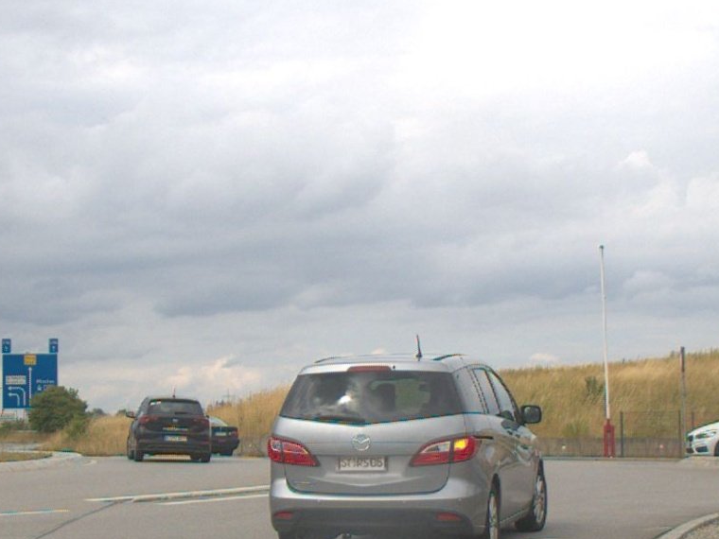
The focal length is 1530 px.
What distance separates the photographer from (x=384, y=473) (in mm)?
11413

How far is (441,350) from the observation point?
12.3 meters

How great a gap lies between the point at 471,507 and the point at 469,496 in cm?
7

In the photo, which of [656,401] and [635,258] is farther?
[656,401]

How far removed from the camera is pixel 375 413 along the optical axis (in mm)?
11481

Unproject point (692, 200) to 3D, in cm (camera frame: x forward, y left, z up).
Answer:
(1126, -236, 46)

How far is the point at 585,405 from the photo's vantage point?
5504cm

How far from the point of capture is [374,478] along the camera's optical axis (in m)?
11.3

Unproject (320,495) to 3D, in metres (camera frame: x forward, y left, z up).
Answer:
(11.38, 0.29, -1.61)

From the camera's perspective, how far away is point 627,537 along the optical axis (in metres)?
13.8

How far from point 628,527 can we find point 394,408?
14.5ft

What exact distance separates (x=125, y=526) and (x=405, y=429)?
15.3 feet

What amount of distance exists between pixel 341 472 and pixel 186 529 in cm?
375

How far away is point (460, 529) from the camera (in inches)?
440

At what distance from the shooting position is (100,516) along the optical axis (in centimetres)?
1616

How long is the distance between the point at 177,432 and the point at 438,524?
22.1 meters

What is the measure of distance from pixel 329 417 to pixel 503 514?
1810 millimetres

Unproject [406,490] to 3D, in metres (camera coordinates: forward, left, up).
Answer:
(11.27, -0.35, -1.55)

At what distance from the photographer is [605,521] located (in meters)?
15.5
